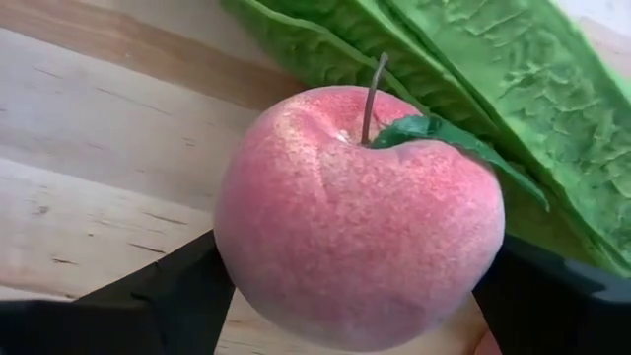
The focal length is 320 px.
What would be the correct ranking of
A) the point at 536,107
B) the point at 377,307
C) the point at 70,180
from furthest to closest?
1. the point at 70,180
2. the point at 536,107
3. the point at 377,307

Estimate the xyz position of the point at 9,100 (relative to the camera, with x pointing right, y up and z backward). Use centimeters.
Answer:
(-11.0, 2.7, -11.1)

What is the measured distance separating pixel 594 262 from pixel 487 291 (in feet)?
0.159

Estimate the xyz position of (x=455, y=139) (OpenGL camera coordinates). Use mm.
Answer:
(32, 9, -77)

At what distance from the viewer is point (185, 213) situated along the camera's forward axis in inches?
4.93

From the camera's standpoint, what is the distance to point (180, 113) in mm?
121

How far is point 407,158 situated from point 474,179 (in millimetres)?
16

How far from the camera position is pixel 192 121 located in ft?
0.399

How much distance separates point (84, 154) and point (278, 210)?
0.095 meters

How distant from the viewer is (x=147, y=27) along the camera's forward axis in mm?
115

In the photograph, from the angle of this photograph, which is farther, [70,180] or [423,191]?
[70,180]

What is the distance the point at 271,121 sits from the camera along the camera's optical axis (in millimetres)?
76

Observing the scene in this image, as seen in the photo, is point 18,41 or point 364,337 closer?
point 364,337

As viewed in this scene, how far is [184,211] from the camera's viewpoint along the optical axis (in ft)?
0.411

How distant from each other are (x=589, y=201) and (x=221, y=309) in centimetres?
11.4

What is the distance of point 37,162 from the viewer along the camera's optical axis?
0.115m

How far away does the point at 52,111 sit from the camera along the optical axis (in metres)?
0.113

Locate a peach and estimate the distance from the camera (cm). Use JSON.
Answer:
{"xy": [360, 219], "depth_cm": 6.5}
